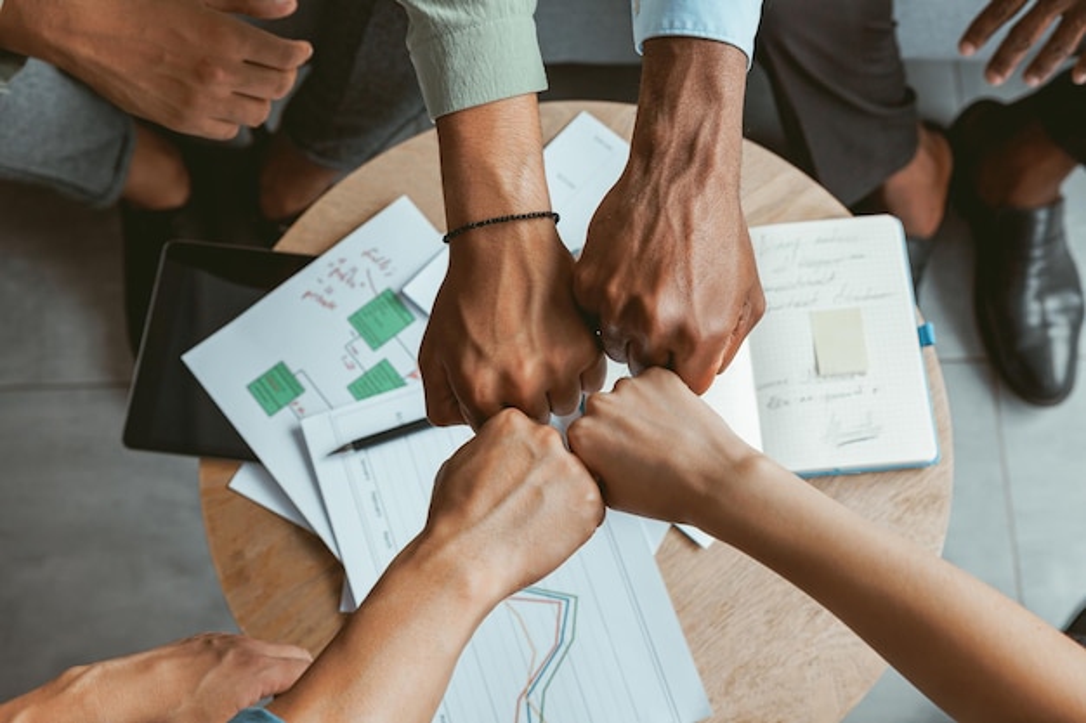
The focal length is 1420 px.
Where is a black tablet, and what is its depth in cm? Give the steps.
Pixel: (181, 328)
Opposite edges: (158, 451), (228, 245)
Apparent size = √((228 − 158)² + (451 − 245)²) = 218 px
Actual size ≈ 16.5 cm
Depth = focal length × actual size / apparent size = 1420 × 16.5 / 218 = 107.5 cm
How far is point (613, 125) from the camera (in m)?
1.11
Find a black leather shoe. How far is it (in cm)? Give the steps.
Pixel: (1019, 267)
Opposite edges: (977, 104), (1053, 403)
Apparent size = √((1053 − 977)² + (403 − 104)²) = 309 px
Actual size ≈ 31.7 cm
Depth = focal length × actual size / apparent size = 1420 × 31.7 / 309 = 145.7 cm
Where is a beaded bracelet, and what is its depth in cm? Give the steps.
Pixel: (498, 221)
Opposite edges: (443, 236), (554, 212)
Apparent size = √((554 − 443)² + (236 − 212)²) = 114 px
Actual size ≈ 7.6 cm
Depth = focal length × actual size / apparent size = 1420 × 7.6 / 114 = 94.7 cm
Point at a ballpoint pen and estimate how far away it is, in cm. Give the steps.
Pixel: (382, 436)
Opposite edges: (328, 453), (429, 422)
Apparent size = √((429 − 328)² + (453 − 422)²) = 106 px
Actual size ≈ 7.6 cm
Depth = focal length × actual size / apparent size = 1420 × 7.6 / 106 = 101.8 cm
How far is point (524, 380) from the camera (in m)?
0.93
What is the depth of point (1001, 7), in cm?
121.0
